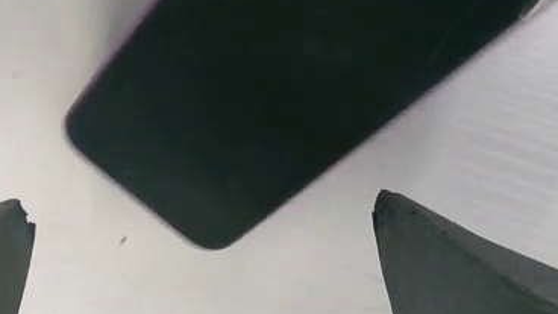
<question>Tell me how far the end effector's fingertips are from the phone near (328, 6). (in centimeters) Roughly is fine.</question>
<answer>Close to 6 centimeters.</answer>
